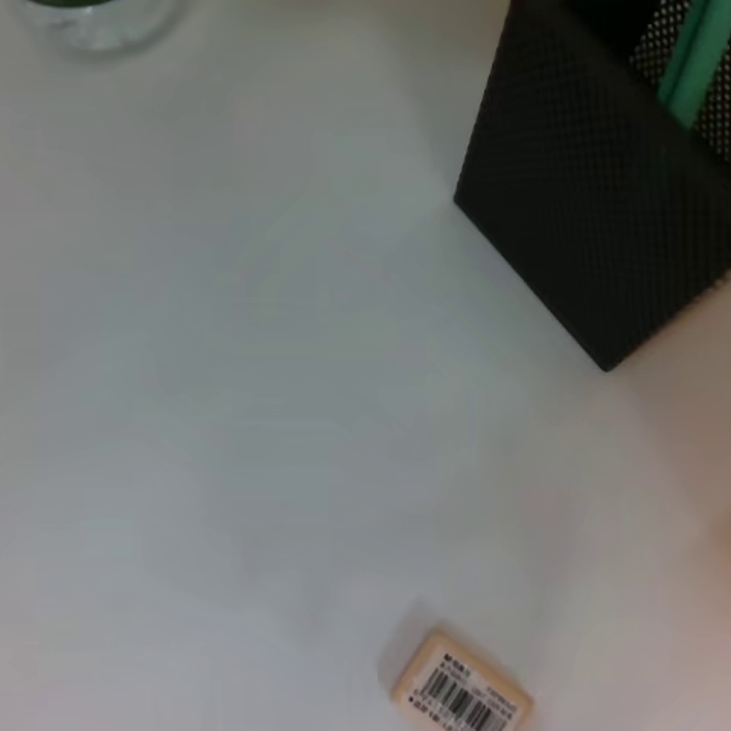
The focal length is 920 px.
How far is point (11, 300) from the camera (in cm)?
27.7
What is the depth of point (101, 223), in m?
0.284
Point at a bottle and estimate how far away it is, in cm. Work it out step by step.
Position in the image: (96, 26)
Opposite edges: (35, 26), (165, 26)
Apparent span = 165 - 35 = 130 px
True span: about 4.0 cm
Distance = focal length * true span / apparent span = 920 * 4.0 / 130 = 28.3 cm
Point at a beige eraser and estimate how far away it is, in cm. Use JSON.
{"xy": [448, 692], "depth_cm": 23.9}
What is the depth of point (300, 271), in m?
0.280
